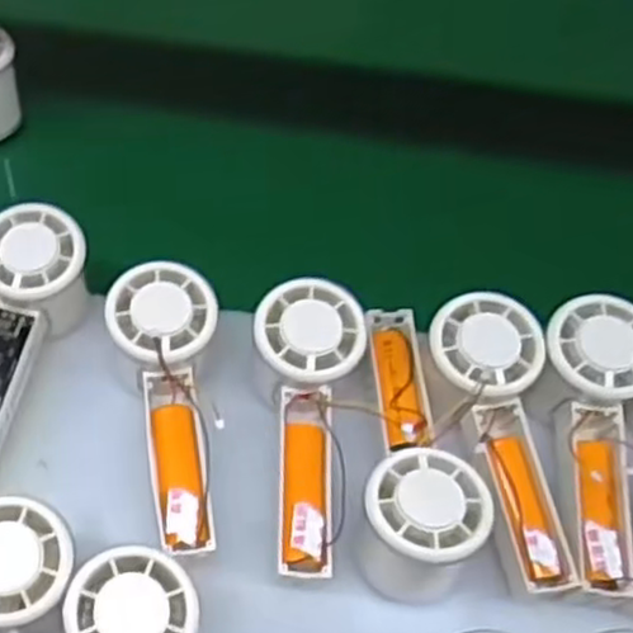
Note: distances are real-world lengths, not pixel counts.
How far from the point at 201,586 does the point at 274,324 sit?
13.8 cm

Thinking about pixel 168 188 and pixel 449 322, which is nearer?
pixel 449 322

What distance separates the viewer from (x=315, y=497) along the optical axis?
1.435ft

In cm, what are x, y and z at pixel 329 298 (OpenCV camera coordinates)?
(0.6, -0.9, 46.7)

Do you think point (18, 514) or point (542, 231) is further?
point (542, 231)

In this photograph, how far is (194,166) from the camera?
87.9cm

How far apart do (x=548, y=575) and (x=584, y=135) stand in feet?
1.869

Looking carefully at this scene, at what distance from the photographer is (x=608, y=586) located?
43.8 cm

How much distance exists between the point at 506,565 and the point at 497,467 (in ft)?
0.160

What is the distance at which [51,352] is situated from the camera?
0.492 meters

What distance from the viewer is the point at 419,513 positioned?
0.407 metres

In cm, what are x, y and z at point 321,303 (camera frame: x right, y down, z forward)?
(0.2, -0.6, 46.1)

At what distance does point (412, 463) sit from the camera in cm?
42.5

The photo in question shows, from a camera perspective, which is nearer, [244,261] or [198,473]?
[198,473]

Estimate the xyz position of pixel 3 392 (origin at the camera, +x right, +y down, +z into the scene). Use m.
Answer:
(-0.162, 0.039, 0.440)

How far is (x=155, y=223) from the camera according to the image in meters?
0.897

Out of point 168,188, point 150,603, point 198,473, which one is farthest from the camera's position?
point 168,188

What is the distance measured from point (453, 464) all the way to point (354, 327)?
0.085m

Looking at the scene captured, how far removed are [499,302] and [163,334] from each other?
17.4 cm

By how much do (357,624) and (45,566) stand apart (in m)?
0.156

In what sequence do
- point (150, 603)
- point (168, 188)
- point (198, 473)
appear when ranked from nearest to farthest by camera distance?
point (150, 603) → point (198, 473) → point (168, 188)

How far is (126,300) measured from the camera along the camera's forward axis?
452 mm

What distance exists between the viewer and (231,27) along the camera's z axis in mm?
838
